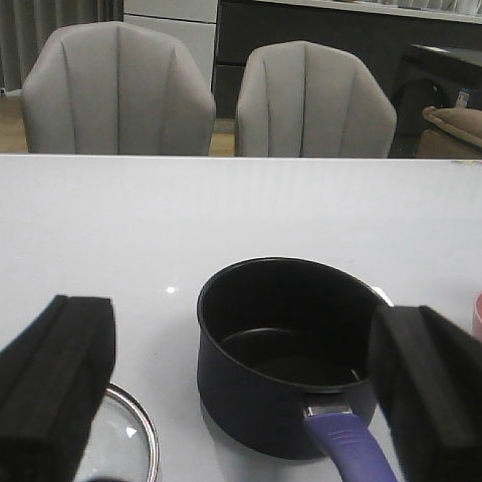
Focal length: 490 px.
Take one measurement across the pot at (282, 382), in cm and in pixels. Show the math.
Actual size ≈ 17.0 cm
Opposite edges: (296, 259), (296, 458)
Size in the image = 458 - 259 = 199 px
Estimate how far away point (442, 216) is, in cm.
82.3
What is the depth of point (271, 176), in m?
0.900
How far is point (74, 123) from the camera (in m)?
1.281
